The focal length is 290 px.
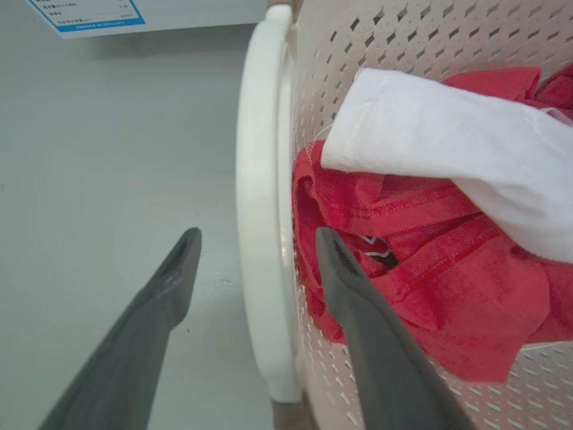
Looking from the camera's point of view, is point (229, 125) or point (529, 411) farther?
point (229, 125)

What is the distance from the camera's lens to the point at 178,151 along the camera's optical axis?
0.258m

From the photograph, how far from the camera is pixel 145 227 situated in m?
0.244

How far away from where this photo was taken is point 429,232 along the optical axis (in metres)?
0.159

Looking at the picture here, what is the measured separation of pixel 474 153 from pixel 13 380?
358 millimetres

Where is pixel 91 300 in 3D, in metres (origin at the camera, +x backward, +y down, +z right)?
(-0.226, 0.073, -0.166)

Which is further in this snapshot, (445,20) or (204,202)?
(204,202)

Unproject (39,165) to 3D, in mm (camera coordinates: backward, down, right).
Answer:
(-245, -47, -229)

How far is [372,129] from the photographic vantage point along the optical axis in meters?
0.132

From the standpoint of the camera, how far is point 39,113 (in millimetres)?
253

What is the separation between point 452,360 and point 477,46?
0.600ft

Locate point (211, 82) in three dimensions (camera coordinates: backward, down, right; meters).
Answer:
(-0.271, -0.125, -0.070)

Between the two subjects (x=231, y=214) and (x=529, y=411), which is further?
(x=231, y=214)

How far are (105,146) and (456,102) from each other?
0.882ft

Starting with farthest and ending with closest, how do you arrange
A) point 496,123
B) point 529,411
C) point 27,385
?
point 27,385 > point 529,411 > point 496,123

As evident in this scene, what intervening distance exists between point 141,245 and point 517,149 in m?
0.252

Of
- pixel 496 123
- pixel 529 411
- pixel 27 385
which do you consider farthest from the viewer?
pixel 27 385

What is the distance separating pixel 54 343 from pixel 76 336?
2.0cm

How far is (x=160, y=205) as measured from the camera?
0.249m

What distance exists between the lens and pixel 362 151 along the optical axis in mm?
133

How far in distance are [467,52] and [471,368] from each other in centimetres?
18.5

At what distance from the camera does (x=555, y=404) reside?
16.4 cm

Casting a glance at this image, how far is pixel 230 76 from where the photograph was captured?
0.273 meters
